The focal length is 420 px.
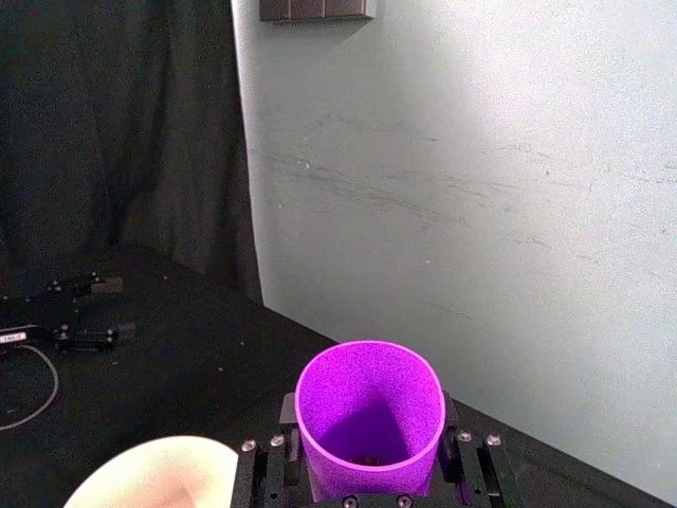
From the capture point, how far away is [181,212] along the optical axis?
100.5 centimetres

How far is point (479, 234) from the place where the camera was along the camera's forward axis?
0.754m

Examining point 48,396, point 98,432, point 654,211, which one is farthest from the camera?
point 654,211

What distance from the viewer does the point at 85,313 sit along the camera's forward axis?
663 millimetres

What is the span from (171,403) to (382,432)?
0.408m

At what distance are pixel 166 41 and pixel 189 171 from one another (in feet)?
0.899

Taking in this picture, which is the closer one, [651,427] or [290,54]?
[651,427]

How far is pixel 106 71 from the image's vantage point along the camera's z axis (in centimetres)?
81.3

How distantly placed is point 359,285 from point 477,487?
0.841 meters

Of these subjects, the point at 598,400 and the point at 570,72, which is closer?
the point at 570,72

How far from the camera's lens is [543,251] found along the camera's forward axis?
0.695 m

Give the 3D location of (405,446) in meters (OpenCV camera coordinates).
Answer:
(0.027, 0.077, 0.166)

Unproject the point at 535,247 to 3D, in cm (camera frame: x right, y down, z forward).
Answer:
(33.4, -1.2, 70.0)

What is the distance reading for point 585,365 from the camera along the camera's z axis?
2.326 feet

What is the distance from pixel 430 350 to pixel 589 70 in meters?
0.584

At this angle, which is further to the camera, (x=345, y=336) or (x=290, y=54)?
(x=345, y=336)

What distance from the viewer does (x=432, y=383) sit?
0.148 m

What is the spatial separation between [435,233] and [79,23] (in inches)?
30.31

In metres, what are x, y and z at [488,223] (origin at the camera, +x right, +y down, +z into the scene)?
(0.267, -0.054, 0.739)

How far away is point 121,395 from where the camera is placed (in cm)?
50.5

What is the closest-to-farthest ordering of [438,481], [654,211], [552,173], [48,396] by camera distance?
[438,481] < [48,396] < [654,211] < [552,173]

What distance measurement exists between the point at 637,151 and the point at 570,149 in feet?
0.276

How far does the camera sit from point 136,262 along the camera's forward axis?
847 millimetres
